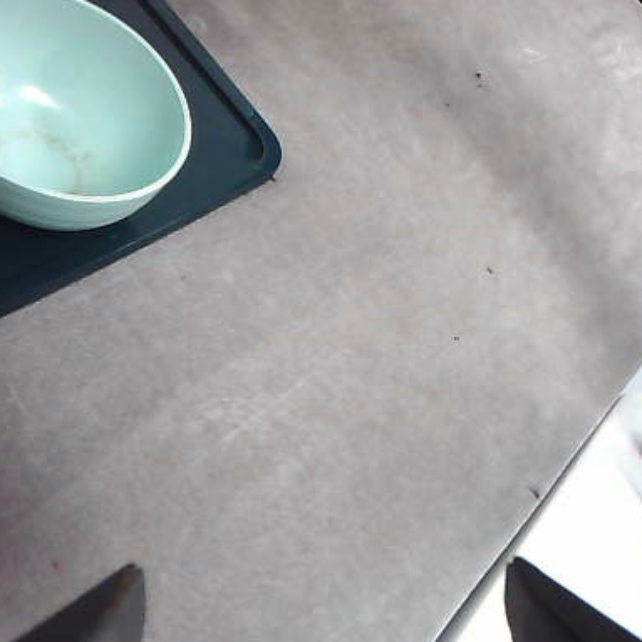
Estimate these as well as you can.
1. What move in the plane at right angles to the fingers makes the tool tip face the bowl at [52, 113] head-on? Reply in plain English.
To face the bowl head-on, the hand should translate 0.145 m left and 0.072 m up.
